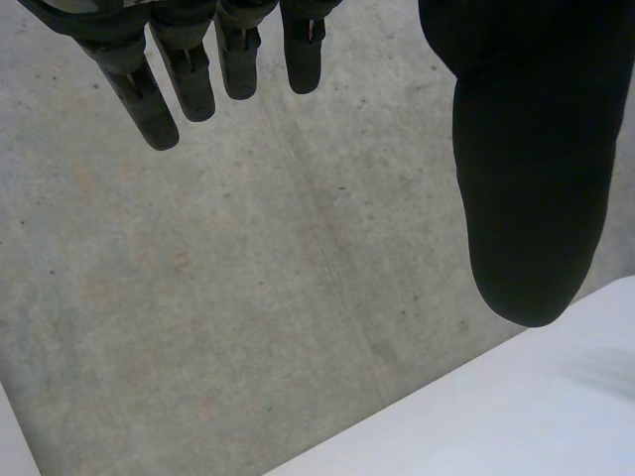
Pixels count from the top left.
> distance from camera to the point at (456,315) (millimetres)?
The camera is 802 millimeters from the point at (456,315).
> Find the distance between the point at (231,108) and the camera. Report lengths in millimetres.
717 millimeters, roughly.
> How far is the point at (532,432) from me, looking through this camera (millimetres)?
Looks like 560 millimeters.
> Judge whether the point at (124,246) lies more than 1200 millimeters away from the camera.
No.
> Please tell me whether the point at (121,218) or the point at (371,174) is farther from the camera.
The point at (371,174), by depth.
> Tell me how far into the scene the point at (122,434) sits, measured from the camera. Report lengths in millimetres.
It's roughly 644 millimeters from the lens.
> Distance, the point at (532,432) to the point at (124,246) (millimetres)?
My estimate is 703 millimeters.
